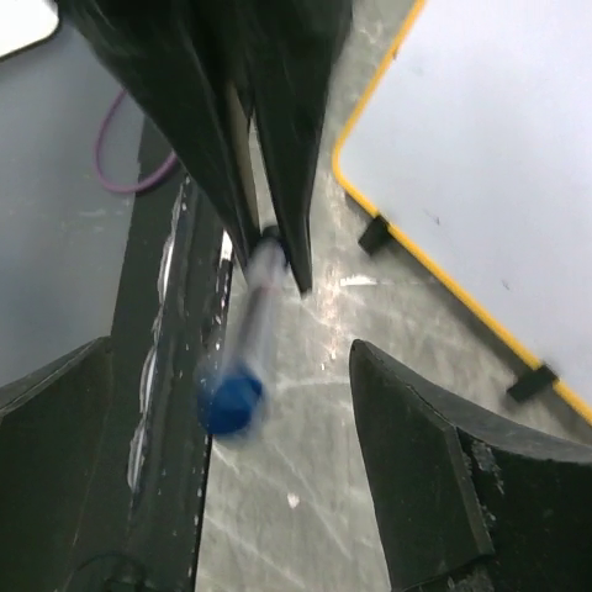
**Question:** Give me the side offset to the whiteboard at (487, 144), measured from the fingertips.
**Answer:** right 16 centimeters

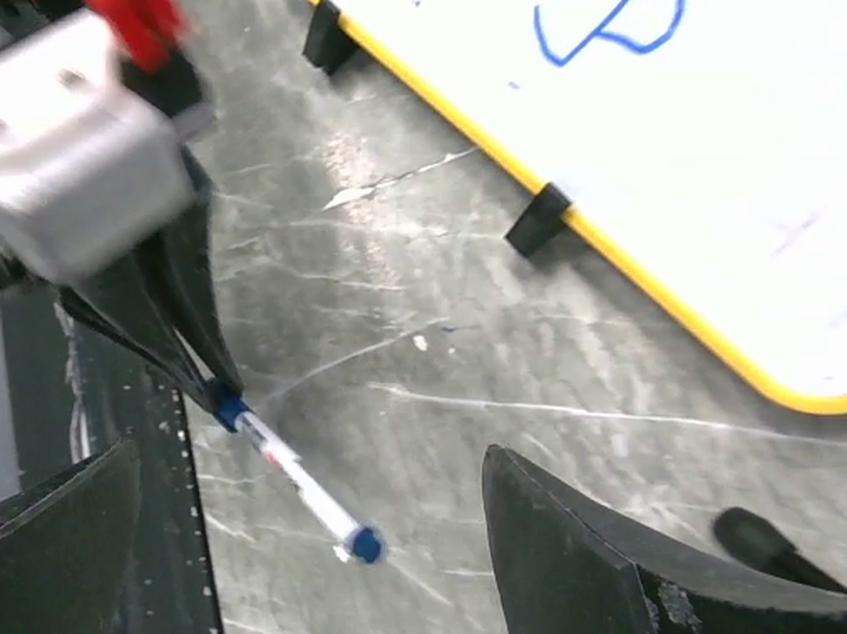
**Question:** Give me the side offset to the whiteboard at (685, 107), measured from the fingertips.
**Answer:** right 13 centimeters

